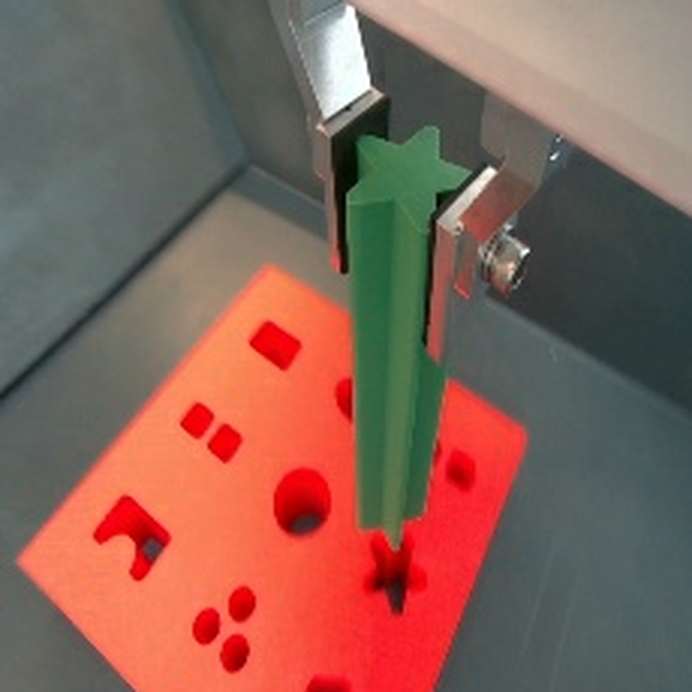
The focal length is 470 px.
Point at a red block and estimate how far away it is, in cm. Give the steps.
Position in the image: (236, 597)
Opposite edges: (142, 413), (440, 661)
Size in pixels = √((440 - 142)² + (661 - 413)²) = 388 px
Real size ≈ 22.3 cm
Distance from the camera = focal length × real size / size in pixels = 470 × 22.3 / 388 = 27.0 cm
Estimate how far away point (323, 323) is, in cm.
35.9
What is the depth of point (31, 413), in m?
0.363
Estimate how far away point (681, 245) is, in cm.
34.9
